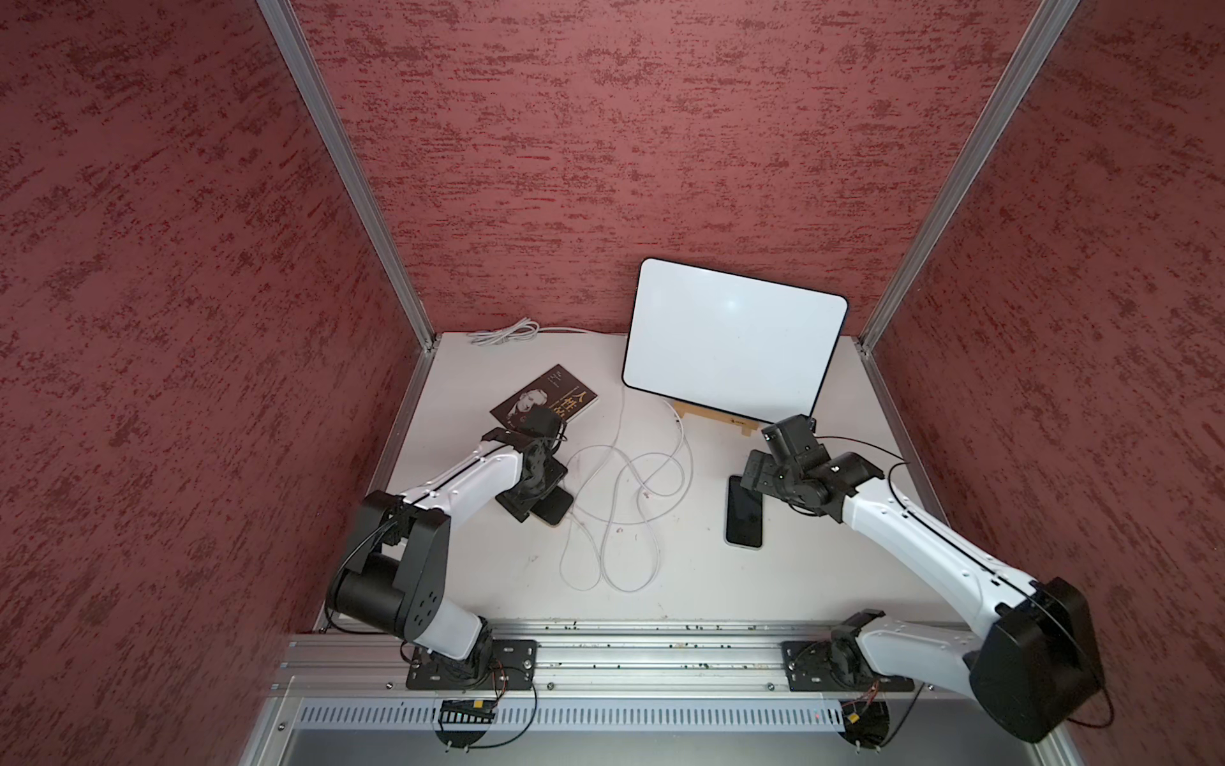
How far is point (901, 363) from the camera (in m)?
1.136
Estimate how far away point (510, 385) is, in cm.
112.3
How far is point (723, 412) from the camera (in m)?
1.021
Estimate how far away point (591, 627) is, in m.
0.813
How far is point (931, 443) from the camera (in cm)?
102.5
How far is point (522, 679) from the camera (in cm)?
73.2
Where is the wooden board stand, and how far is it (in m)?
(748, 427), 1.017 m
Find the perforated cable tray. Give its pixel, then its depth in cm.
(401, 715), 70.9 cm
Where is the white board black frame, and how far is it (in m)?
(754, 347), 0.917 m
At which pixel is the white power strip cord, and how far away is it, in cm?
(525, 326), 121.1 cm
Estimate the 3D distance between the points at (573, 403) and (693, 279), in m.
0.390
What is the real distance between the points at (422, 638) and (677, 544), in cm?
52.5
